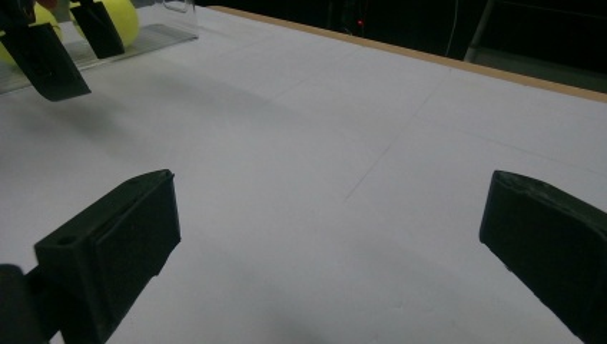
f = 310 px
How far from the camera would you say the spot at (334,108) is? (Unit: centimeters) 28.1 centimeters
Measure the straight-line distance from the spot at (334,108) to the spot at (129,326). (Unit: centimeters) 22.0 centimeters
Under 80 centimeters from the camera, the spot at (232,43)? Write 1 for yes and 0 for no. 1
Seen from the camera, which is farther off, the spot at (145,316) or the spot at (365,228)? the spot at (365,228)
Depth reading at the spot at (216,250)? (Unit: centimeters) 15.7 centimeters
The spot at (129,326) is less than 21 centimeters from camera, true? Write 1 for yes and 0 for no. 1
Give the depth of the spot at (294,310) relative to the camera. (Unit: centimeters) 13.5 centimeters
